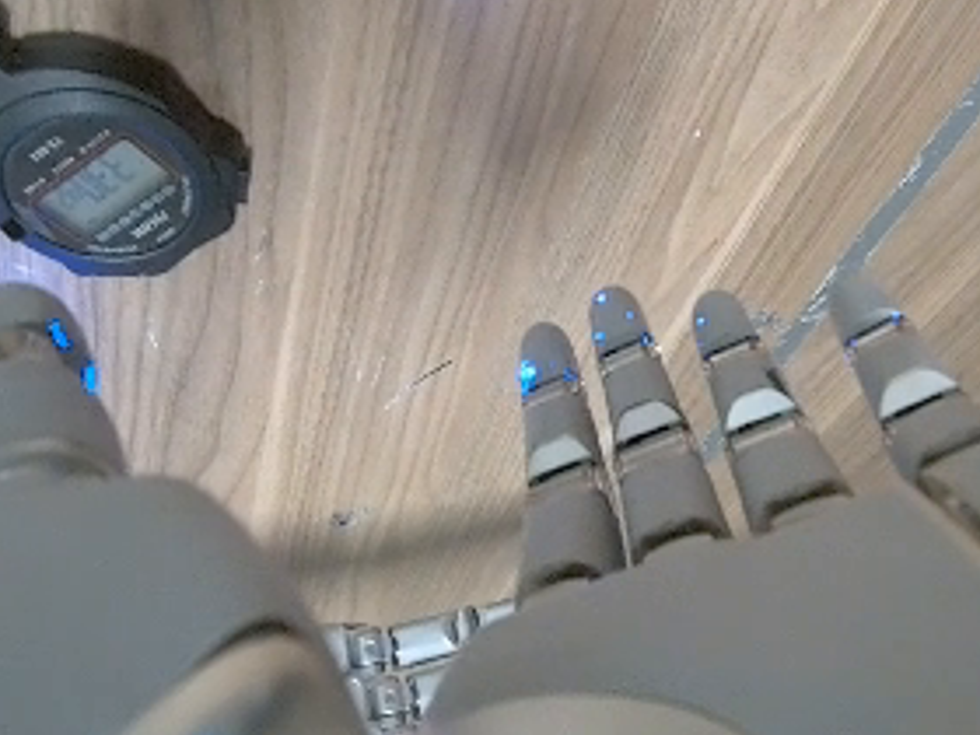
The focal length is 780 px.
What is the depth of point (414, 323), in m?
0.308
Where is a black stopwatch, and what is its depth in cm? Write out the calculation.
Location: (99, 159)
Endpoints: (91, 36), (91, 274)
Size in pixels = 274 - 36 = 238 px
True size ≈ 6.1 cm
Depth = focal length * true size / size in pixels = 780 * 6.1 / 238 = 20.0 cm
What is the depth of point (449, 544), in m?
0.458
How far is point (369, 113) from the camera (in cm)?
23.5
